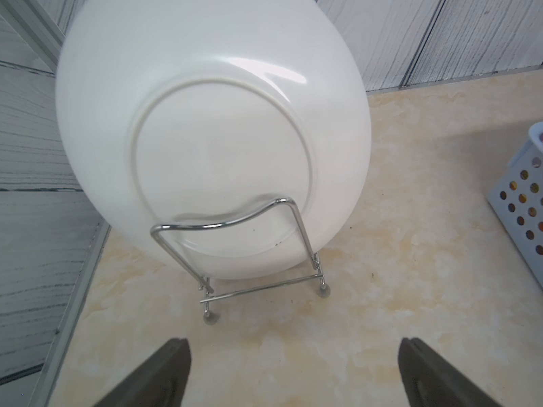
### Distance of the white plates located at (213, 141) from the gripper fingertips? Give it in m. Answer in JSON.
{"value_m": 0.102}

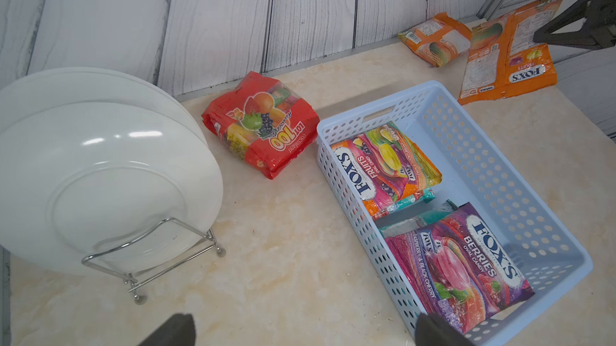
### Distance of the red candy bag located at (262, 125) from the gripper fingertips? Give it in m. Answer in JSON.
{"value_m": 0.329}

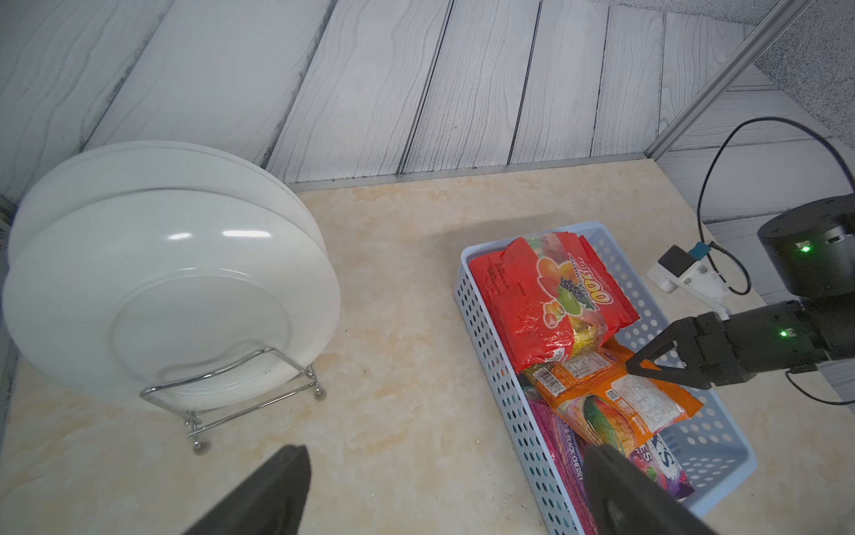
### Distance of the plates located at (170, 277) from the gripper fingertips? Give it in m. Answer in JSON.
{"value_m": 0.203}

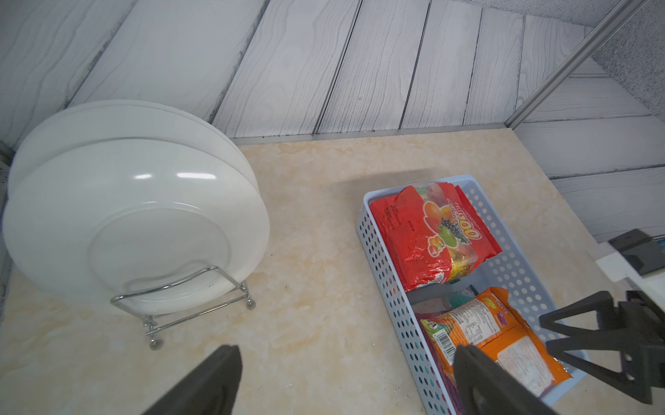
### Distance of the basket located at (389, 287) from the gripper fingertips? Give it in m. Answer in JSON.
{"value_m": 0.279}

